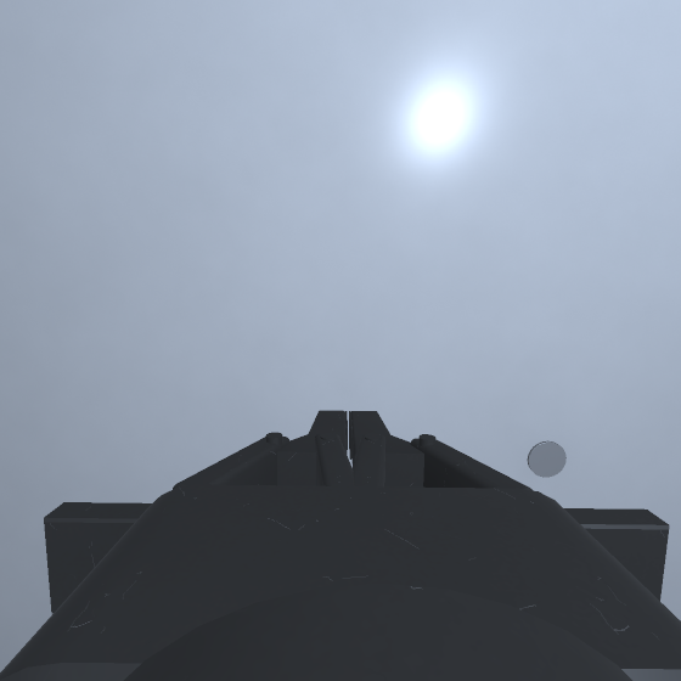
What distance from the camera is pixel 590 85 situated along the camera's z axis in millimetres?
213

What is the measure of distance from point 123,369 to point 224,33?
198 mm

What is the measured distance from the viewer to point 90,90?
0.21 metres

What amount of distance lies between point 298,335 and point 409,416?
85 mm

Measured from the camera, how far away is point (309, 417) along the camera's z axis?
0.24m

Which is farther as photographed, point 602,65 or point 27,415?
point 27,415

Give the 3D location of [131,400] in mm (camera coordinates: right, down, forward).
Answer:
(-130, 37, 243)

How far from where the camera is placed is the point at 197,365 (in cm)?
23.9

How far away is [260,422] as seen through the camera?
0.24m

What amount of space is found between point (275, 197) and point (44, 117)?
5.29 inches

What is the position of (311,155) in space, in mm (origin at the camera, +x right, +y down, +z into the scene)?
(-16, -104, 220)

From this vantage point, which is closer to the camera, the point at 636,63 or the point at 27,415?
the point at 636,63

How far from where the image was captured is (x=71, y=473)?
0.825 ft

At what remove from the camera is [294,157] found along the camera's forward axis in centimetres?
22.0

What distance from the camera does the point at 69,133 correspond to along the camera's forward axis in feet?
0.72

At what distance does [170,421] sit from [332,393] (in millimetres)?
103

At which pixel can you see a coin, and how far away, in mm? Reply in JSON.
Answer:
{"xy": [546, 459], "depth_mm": 246}

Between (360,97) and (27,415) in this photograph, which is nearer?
(360,97)
